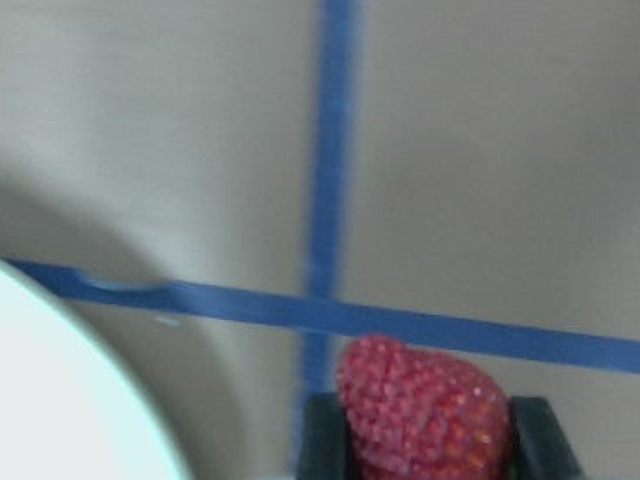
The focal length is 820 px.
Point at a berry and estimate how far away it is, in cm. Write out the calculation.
Location: (424, 412)
Edges: (350, 440), (510, 440)
Size in pixels = 510 - 350 = 160 px
Real size ~ 2.7 cm
Depth = focal length * real size / size in pixels = 820 * 2.7 / 160 = 13.8 cm
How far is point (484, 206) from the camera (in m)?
0.209
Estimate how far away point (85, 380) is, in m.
0.214
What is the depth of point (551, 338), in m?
0.220
